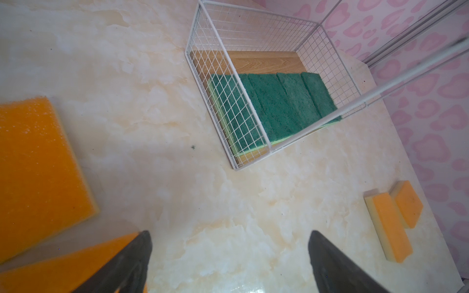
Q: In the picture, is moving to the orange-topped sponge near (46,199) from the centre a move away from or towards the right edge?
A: away from
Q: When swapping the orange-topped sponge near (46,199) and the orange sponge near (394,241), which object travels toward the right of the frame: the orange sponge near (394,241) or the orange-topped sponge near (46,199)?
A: the orange-topped sponge
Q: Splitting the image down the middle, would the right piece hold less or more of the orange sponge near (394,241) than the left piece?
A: more
